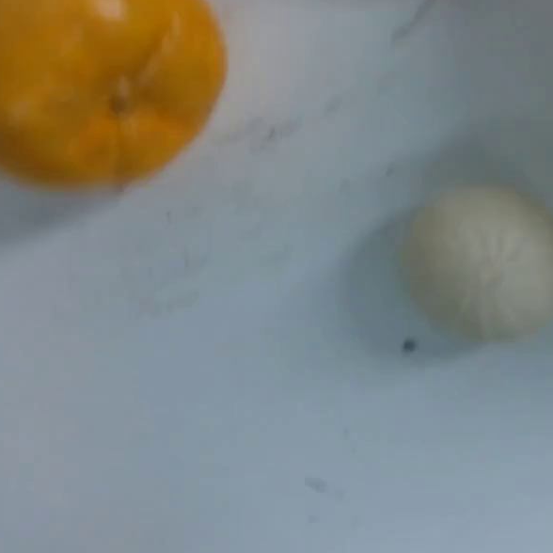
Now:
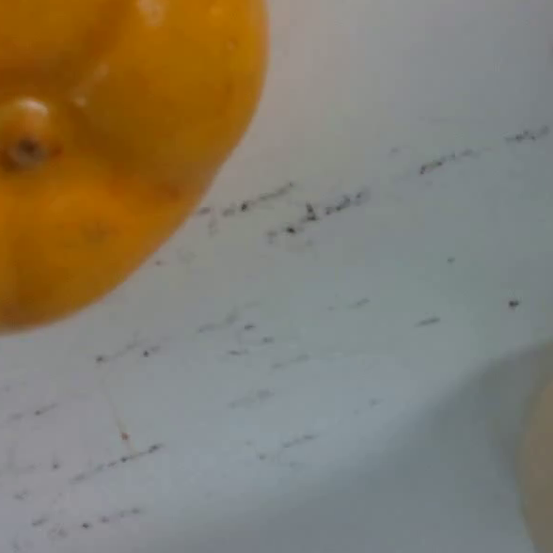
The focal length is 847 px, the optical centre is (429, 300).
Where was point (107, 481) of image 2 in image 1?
[181, 295]
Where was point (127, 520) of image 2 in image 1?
[194, 316]
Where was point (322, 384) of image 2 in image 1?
[290, 229]
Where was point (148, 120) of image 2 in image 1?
[172, 84]
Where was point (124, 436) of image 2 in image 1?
[187, 269]
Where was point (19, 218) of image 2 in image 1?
[122, 133]
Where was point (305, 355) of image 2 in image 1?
[279, 214]
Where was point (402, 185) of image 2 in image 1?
[321, 111]
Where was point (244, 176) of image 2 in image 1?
[234, 116]
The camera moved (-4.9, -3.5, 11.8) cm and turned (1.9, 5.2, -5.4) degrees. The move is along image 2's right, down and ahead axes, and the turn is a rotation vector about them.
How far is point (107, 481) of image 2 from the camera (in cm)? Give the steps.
In image 1: (181, 295)
Lens distortion: small
Corrected for the turn = (181, 295) rotated by (-1.9, -5.2, 5.4) degrees = (95, 296)
Shift in y = 296 − 481 = -185 px
Pixels from centre = 296 − 300 = -4 px
Depth = (focal length × move down − pixels from centre × move ahead) / shift = (847 × (-3.5) − (-4) × 11.8) / (-185) = (-2964.5 − (-47.2)) / (-185) = -2917.3 / (-185) = 15.8 cm
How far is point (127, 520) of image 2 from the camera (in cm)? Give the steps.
In image 1: (194, 316)
Lens distortion: small
Corrected for the turn = (194, 316) rotated by (-1.9, -5.2, 5.4) degrees = (107, 318)
Shift in y = 318 − 520 = -202 px
Pixels from centre = 318 − 300 = 18 px
Depth = (focal length × move down − pixels from centre × move ahead) / shift = (847 × (-3.5) − 18 × 11.8) / (-202) = (-2964.5 − 212.4) / (-202) = -3176.9 / (-202) = 15.7 cm
